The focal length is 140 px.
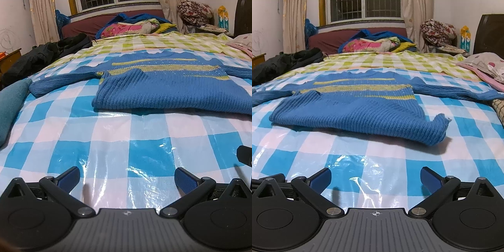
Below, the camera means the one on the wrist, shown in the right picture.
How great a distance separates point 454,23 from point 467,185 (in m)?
2.534

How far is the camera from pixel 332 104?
0.987ft

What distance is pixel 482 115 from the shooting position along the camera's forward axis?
29.5cm

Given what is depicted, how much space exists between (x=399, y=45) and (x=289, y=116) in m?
1.882

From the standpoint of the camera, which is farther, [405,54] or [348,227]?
[405,54]

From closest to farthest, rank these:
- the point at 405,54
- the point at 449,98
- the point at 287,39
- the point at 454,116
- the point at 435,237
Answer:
1. the point at 435,237
2. the point at 454,116
3. the point at 449,98
4. the point at 405,54
5. the point at 287,39

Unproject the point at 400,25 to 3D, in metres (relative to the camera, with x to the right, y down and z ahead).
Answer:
(0.364, -1.651, 1.926)

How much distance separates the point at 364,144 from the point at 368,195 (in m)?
0.084

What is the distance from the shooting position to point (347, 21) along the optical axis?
198.4cm

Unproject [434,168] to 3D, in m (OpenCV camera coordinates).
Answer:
(0.079, 0.058, 0.185)

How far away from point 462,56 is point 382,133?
1.436 meters

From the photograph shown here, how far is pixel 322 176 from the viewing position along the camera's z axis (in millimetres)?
107

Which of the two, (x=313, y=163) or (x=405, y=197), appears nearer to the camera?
(x=405, y=197)

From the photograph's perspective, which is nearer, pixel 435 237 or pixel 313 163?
pixel 435 237

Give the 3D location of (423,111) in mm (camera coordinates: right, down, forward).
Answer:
(90, -30, 281)

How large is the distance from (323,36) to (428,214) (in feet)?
8.731

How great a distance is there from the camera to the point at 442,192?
69 millimetres

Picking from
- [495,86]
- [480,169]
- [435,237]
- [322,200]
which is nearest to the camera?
[435,237]

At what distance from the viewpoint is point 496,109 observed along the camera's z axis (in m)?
0.304

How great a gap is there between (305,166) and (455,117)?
0.299 metres

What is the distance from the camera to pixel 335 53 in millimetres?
2052

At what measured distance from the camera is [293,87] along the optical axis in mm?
429

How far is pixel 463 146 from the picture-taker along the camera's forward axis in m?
0.218
